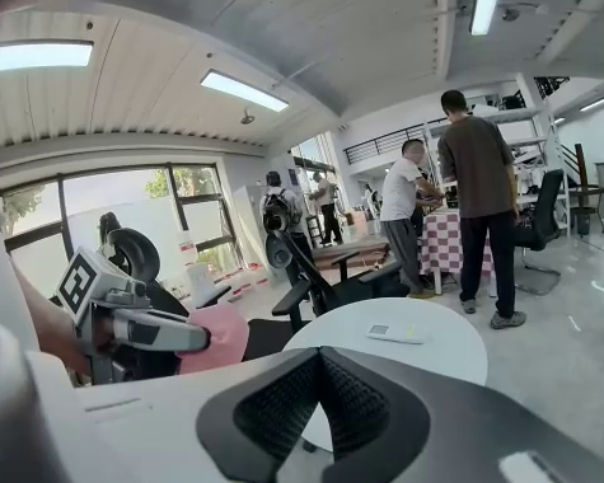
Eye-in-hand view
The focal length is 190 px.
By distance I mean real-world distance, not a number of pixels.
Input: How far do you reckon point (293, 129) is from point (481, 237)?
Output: 3.97m
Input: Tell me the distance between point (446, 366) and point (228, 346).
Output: 0.40m
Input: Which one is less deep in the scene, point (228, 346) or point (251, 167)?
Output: point (228, 346)
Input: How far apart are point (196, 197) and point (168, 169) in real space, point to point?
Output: 0.69m
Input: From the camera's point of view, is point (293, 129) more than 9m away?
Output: no
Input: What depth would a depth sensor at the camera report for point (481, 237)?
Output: 0.98m
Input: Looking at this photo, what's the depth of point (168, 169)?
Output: 2.87m
